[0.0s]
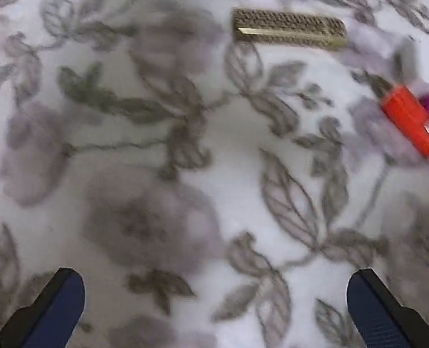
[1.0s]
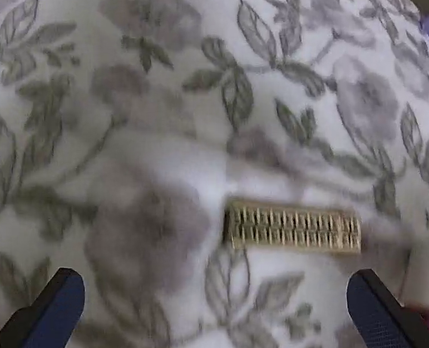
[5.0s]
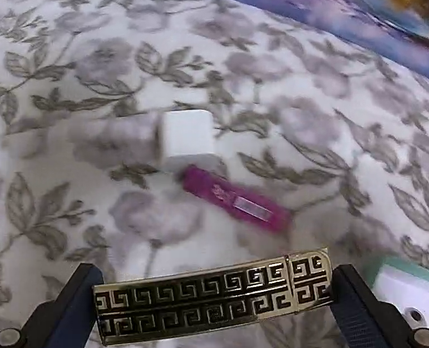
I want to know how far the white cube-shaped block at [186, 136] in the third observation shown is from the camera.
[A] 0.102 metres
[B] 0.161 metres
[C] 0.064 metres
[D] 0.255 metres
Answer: [D]
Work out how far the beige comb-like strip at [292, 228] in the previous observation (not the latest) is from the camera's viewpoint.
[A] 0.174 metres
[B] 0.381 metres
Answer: [A]
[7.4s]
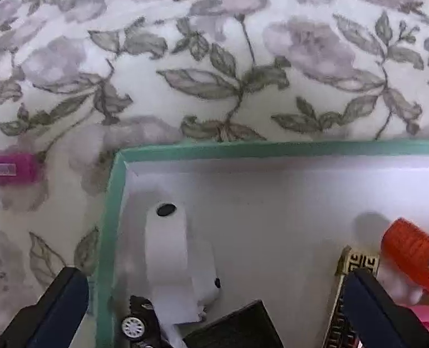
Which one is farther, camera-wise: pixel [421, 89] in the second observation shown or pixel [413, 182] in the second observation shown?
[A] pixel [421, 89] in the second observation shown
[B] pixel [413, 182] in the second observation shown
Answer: [A]
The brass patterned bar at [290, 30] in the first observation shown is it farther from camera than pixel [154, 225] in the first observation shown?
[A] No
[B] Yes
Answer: [B]
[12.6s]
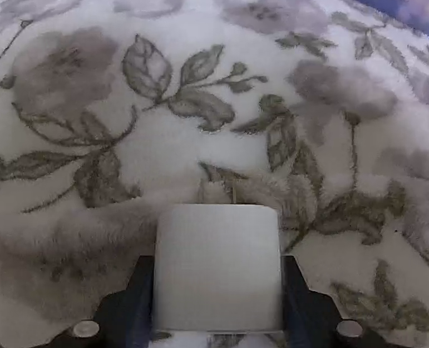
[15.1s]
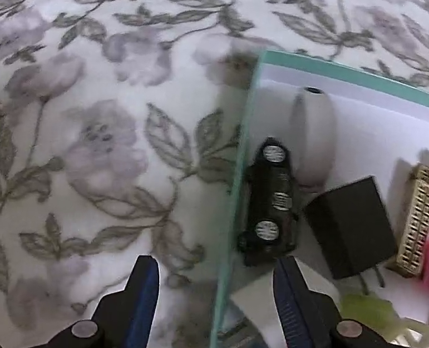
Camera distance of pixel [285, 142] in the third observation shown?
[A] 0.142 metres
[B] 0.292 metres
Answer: [B]
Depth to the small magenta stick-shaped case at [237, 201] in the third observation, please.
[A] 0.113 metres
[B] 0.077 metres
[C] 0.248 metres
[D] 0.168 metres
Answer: [C]
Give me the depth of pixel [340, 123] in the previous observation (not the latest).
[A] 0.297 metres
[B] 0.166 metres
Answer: [B]
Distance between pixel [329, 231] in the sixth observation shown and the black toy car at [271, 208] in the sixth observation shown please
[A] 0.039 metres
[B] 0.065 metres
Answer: [A]
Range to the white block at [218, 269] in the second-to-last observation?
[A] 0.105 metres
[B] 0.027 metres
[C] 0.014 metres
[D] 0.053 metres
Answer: [A]
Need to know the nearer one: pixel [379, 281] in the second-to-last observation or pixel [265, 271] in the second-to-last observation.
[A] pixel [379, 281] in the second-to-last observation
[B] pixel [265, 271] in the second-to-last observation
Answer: [B]
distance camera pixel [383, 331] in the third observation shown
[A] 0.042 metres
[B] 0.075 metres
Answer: [B]
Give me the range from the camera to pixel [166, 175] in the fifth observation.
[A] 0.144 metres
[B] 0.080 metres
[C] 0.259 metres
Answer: [A]
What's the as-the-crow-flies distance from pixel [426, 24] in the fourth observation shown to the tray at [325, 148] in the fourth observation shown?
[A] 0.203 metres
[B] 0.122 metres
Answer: [A]
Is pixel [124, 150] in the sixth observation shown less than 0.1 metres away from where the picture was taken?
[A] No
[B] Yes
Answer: [A]
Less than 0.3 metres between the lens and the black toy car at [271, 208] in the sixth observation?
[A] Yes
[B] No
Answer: [A]
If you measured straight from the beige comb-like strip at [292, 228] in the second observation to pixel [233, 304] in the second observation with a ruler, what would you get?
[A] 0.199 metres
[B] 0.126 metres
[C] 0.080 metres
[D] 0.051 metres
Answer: [D]
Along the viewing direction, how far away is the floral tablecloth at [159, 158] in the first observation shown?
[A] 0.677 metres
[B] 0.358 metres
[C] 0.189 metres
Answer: [C]
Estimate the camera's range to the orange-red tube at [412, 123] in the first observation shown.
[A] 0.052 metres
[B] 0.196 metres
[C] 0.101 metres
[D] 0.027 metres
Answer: [B]
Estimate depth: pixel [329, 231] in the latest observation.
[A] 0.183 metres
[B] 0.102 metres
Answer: [A]
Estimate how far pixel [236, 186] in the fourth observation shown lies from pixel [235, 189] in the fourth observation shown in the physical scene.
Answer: 0.002 metres
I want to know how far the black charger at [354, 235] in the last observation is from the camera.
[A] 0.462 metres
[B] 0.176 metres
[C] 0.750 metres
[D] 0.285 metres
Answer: [B]
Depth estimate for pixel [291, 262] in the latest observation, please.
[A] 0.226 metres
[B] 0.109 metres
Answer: [B]
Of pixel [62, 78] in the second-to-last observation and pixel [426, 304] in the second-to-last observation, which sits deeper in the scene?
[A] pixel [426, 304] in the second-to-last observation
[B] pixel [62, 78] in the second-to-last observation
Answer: [B]
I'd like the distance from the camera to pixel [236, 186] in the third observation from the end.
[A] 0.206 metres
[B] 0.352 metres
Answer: [A]
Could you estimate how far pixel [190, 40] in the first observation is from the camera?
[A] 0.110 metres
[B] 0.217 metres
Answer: [B]
